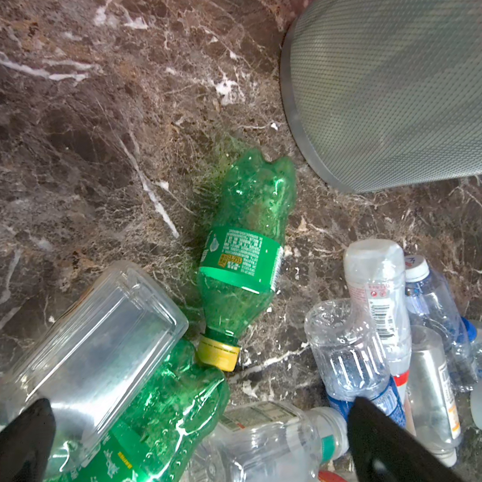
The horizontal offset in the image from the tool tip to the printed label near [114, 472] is 1.8 inches to the left.
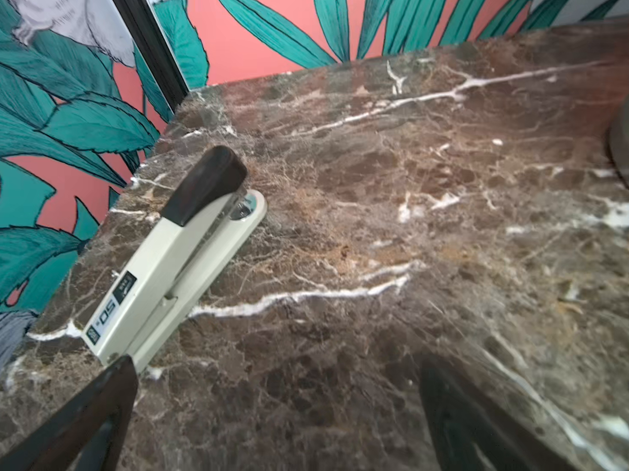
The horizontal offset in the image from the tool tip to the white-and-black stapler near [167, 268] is 2.6 inches to the left.
